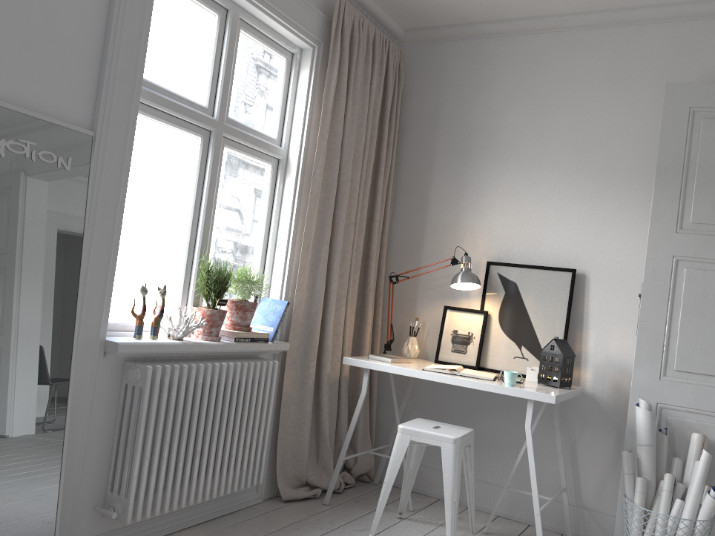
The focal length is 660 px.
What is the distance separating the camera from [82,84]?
227 cm

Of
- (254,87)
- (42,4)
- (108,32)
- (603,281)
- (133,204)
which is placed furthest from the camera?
(603,281)

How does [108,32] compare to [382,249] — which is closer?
[108,32]

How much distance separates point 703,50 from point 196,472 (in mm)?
3188

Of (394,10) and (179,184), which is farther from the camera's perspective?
(394,10)

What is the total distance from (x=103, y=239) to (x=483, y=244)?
2.19 m

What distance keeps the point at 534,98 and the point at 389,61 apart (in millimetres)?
888

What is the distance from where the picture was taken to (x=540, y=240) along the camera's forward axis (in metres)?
3.65

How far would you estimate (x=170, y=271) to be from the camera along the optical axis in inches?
113

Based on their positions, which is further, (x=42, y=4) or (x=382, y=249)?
(x=382, y=249)

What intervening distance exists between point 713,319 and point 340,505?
81.4 inches

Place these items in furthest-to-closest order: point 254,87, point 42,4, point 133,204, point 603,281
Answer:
point 603,281, point 254,87, point 133,204, point 42,4

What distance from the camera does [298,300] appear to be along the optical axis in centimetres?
336

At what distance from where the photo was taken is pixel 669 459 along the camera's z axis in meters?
3.12

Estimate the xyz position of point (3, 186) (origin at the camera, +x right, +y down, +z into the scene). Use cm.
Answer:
(-108, -25, 202)

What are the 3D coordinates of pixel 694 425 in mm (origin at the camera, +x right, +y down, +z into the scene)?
(1594, 747, 3097)

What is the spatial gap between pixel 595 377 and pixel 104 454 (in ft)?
7.89

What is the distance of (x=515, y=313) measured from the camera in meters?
3.62

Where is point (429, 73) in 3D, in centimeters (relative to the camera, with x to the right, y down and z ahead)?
(45, -121, 410)

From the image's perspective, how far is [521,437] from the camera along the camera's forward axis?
3597 mm

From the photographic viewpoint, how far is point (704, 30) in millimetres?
3353

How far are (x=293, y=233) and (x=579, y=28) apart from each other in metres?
1.96

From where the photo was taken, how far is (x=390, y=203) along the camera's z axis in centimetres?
403
